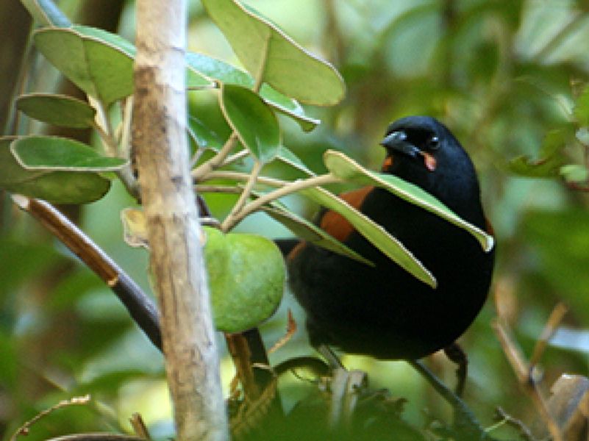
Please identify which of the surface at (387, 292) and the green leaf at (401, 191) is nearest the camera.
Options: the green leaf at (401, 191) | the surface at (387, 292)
the green leaf at (401, 191)
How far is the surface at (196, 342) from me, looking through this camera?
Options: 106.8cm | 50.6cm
50.6cm
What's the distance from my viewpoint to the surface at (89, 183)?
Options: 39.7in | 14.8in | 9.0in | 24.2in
24.2in
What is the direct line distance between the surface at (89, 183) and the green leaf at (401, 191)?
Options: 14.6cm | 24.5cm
14.6cm
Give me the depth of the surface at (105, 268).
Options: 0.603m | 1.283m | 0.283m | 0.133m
0.603m
